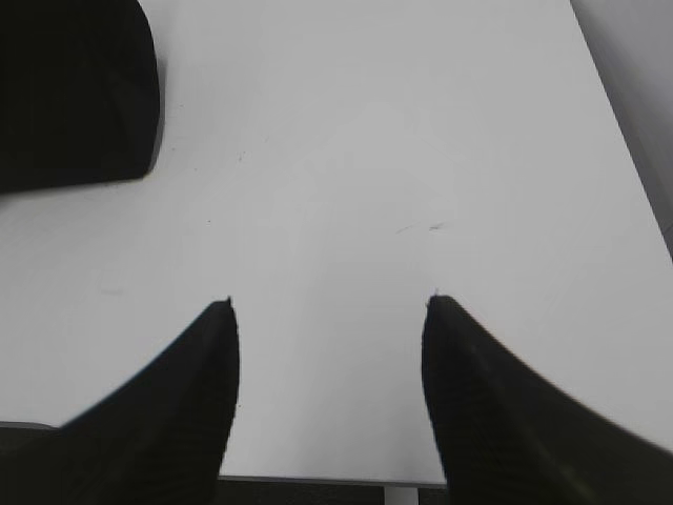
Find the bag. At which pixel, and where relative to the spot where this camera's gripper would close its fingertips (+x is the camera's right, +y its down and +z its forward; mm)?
(74, 95), offset (-172, -116, 219)

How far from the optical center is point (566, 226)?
40.2cm

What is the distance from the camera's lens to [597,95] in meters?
0.484

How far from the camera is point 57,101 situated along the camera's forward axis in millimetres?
341

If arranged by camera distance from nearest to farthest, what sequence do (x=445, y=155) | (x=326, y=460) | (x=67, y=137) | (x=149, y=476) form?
(x=149, y=476) → (x=326, y=460) → (x=67, y=137) → (x=445, y=155)

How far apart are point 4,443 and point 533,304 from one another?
35.2 centimetres

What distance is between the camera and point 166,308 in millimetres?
359

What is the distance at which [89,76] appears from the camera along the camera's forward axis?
0.331 metres

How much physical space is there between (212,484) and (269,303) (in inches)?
10.39

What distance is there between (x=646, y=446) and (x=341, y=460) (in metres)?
0.266

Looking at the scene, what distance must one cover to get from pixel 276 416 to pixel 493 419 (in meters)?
0.265

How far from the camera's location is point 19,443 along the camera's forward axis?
12.29 inches

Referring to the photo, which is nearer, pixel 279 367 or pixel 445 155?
pixel 279 367

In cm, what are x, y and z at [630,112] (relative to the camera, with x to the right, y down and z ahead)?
(29.4, -12.2, 52.4)

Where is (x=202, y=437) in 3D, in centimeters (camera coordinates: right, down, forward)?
(-2.4, 3.5, 9.0)

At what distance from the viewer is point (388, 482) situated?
0.304m

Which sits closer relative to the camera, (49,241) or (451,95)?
(49,241)

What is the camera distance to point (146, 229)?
394 millimetres
